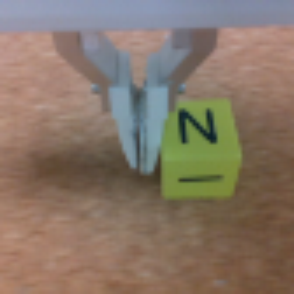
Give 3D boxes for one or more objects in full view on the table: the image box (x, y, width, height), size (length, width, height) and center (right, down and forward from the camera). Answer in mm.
1. yellow-green cube: [161, 98, 81, 102], [38, 36, 36], [26, 1, 178] mm

